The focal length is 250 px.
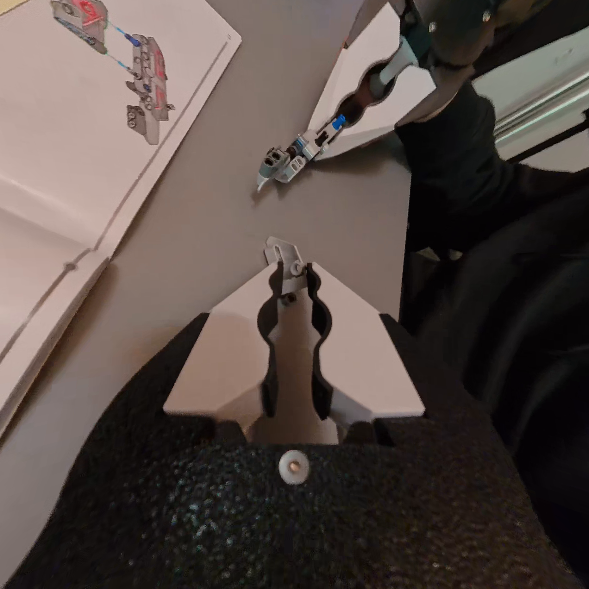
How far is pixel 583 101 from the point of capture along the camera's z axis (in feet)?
8.26

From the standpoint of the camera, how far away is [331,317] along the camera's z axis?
94 mm

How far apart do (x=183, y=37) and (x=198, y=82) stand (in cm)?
2.9

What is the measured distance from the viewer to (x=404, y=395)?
0.07m

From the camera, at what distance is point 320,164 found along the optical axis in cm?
22.0

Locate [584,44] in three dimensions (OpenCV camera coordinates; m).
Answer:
(2.842, -2.452, 2.444)

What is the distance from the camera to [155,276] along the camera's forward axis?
0.405ft

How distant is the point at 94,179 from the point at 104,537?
126 mm

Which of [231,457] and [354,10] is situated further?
[354,10]

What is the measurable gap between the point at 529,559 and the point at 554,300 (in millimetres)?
284

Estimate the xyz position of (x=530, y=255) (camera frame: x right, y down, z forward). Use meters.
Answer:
(0.256, -0.042, 0.272)

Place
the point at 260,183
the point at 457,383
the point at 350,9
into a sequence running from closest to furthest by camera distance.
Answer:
the point at 457,383, the point at 260,183, the point at 350,9

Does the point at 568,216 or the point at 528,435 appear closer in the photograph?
the point at 528,435

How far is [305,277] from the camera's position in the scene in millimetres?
151

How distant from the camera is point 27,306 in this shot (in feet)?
0.25

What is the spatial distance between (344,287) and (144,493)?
0.09 meters

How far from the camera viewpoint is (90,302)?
0.349ft

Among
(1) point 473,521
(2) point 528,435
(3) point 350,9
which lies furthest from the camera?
(3) point 350,9

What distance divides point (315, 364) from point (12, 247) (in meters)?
0.10

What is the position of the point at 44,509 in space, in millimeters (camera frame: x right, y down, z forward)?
(-85, 73, 88)

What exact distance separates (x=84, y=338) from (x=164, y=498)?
8.5 cm

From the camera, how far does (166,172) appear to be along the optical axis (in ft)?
0.45

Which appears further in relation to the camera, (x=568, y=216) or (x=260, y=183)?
(x=568, y=216)
